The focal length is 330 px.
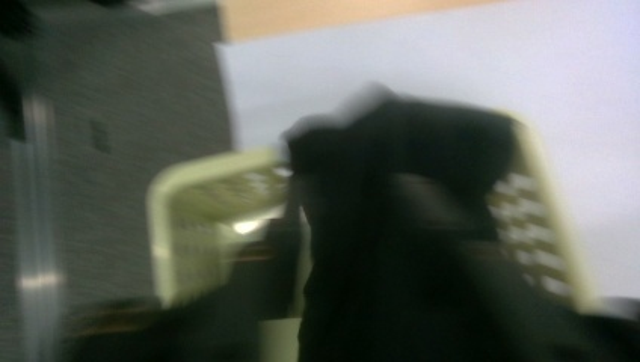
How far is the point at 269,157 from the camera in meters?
0.178

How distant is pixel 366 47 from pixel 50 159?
113.6 centimetres

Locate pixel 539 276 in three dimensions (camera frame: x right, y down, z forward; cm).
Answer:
(13.0, 5.7, 19.2)

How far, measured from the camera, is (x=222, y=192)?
0.199 metres

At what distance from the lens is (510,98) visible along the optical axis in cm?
27.6

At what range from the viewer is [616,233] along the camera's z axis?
0.254m

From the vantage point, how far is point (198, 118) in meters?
1.031

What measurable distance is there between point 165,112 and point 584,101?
3.454ft

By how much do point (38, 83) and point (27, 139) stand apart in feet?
0.622

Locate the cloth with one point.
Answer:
(408,243)

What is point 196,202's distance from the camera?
20.0 centimetres

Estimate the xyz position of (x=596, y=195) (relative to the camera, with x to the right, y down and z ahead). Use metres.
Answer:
(0.221, 0.011, 0.260)

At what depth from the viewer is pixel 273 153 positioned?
0.585 ft

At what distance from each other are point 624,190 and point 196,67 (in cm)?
110.1

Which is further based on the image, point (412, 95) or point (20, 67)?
point (20, 67)

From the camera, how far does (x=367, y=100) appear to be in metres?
0.275

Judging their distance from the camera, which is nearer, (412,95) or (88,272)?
(412,95)
